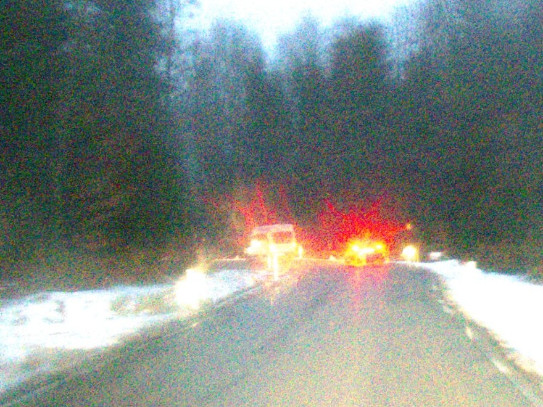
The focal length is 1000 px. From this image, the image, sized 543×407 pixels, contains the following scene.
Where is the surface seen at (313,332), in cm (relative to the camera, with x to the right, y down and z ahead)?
(69, 204, 1650)

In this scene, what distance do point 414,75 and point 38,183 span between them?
3800cm

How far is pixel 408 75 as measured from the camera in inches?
2547

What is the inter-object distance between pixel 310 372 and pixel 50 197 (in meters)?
22.6

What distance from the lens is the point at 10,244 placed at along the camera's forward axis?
28.0 meters

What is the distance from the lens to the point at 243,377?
37.4 feet

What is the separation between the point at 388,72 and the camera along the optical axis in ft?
212

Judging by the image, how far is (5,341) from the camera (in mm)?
18290

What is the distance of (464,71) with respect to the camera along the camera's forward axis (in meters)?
61.6

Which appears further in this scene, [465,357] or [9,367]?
[9,367]

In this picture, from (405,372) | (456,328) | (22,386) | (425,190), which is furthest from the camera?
(425,190)

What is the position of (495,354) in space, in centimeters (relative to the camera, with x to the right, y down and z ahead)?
(309, 199, 1352)

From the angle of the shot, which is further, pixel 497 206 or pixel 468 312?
pixel 497 206

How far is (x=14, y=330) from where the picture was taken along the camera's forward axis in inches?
759

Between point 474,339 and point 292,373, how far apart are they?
498 centimetres

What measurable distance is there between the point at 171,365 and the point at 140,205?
29.0m

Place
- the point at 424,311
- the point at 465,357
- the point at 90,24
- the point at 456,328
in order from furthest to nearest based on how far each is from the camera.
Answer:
the point at 90,24, the point at 424,311, the point at 456,328, the point at 465,357

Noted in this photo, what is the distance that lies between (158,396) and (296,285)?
2976 centimetres

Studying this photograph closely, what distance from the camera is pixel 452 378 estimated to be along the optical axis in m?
10.7

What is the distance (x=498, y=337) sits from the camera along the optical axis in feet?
54.6

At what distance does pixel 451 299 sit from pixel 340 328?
9.76 meters

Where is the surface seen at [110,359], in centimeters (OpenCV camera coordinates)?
(-234, 217, 1480)

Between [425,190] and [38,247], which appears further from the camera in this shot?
[425,190]
